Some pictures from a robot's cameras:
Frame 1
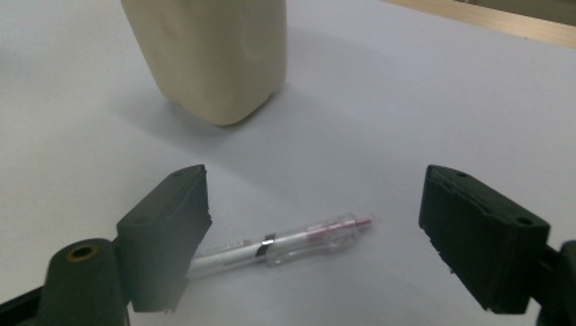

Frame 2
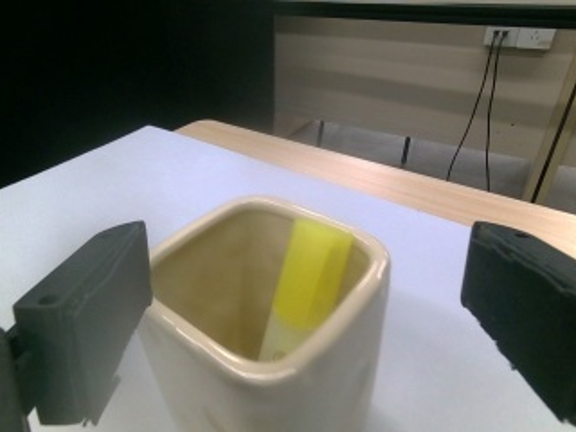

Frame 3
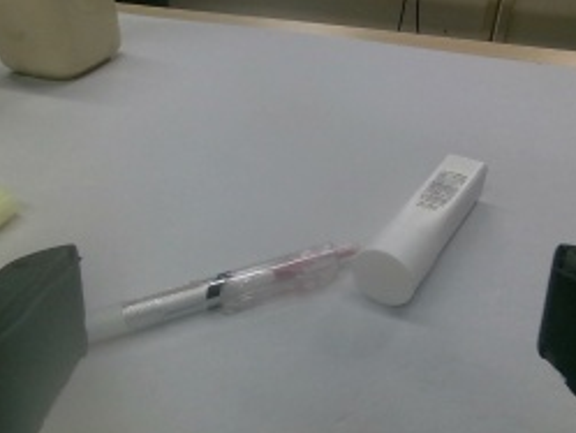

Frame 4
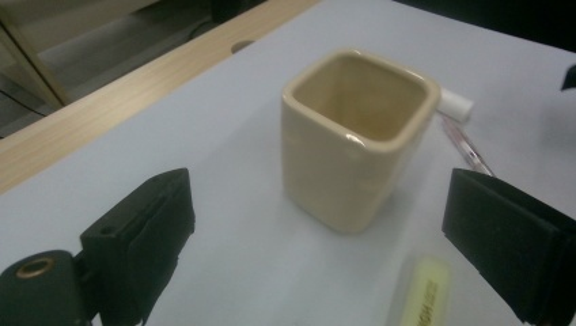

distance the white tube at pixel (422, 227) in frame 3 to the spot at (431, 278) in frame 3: 2.3 cm
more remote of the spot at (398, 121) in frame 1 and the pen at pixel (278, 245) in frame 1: the spot at (398, 121) in frame 1
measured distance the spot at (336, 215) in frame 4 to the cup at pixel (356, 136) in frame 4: 7.7 cm
